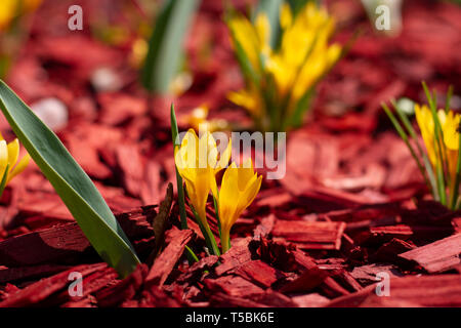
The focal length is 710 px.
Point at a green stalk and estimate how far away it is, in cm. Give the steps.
Position in the image: (177, 173)
Opposite edges: (171, 104), (184, 229)
Apparent span = √((184 - 171)² + (229 - 104)²) = 126 px
Real span ≈ 7.3 cm
Depth = focal length × real span / apparent span = 710 × 7.3 / 126 = 41.1 cm
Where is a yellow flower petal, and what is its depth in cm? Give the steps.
Position in the image: (13, 153)
Opposite edges: (10, 169), (15, 138)
Apparent span = √((15 - 10)² + (169 - 138)²) = 31 px
Real span ≈ 1.9 cm
Depth = focal length × real span / apparent span = 710 × 1.9 / 31 = 43.5 cm
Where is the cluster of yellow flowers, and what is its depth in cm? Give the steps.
Position in the image: (204, 181)
Opposite edges: (190, 129), (228, 246)
Apparent span = √((228 - 190)² + (246 - 129)²) = 123 px
Real span ≈ 7.0 cm
Depth = focal length × real span / apparent span = 710 × 7.0 / 123 = 40.4 cm
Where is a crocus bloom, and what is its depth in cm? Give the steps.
Position in the image: (200, 168)
Opposite edges: (192, 129), (204, 226)
Apparent span = √((204 - 192)² + (226 - 129)²) = 98 px
Real span ≈ 5.4 cm
Depth = focal length × real span / apparent span = 710 × 5.4 / 98 = 39.1 cm
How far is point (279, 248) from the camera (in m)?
0.440
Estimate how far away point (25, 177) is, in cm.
58.1
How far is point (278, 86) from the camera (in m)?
0.623
